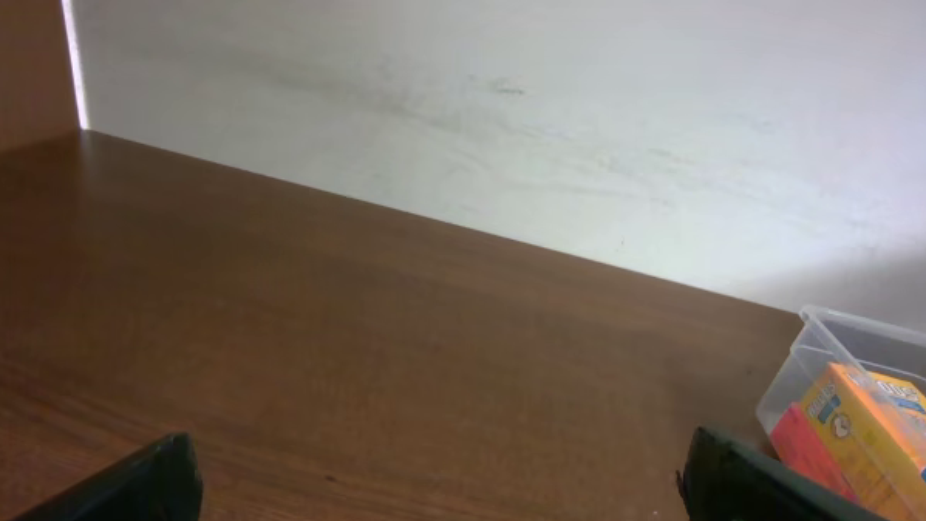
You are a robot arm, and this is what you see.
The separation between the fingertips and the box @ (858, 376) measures 0.359 m.
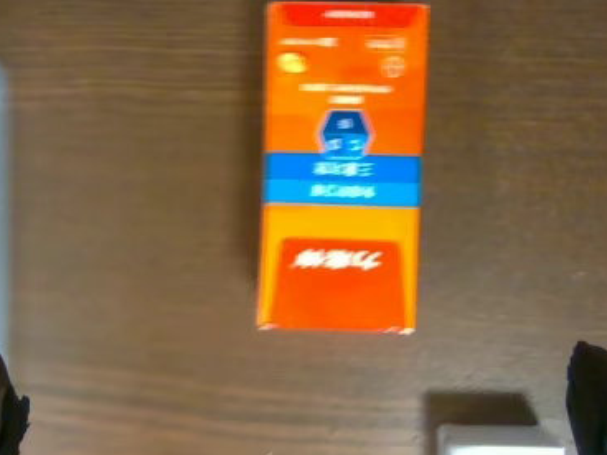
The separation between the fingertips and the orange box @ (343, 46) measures 0.177 m.
